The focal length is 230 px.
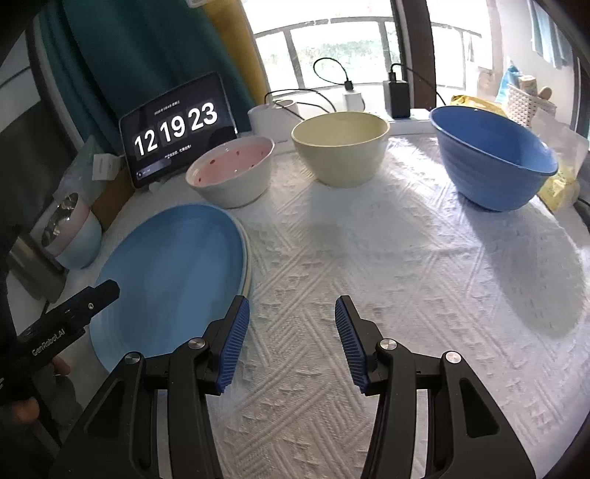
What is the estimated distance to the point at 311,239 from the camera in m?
0.221

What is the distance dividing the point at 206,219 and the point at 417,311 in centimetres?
21.3

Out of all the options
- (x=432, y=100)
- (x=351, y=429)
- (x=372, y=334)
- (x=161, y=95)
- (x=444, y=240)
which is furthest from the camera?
(x=432, y=100)

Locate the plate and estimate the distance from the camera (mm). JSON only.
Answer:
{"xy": [169, 279], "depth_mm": 214}

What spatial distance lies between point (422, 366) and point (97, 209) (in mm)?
500

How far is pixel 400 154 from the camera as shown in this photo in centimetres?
28.9

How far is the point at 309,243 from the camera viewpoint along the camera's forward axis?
0.715 feet

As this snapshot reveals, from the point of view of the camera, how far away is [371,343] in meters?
0.078

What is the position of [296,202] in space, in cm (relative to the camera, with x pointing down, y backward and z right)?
(-4.4, -26.3, 0.5)

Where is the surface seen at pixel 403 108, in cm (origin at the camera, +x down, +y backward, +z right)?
(-22.5, -30.5, 19.0)

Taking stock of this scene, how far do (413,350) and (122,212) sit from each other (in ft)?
1.711

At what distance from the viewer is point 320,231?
0.225 metres

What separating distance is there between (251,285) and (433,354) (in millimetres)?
161

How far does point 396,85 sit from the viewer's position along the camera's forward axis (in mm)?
278

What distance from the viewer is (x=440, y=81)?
1340mm

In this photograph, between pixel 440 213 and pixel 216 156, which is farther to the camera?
pixel 216 156

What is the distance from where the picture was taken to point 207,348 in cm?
7.3

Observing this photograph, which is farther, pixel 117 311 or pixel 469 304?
pixel 117 311
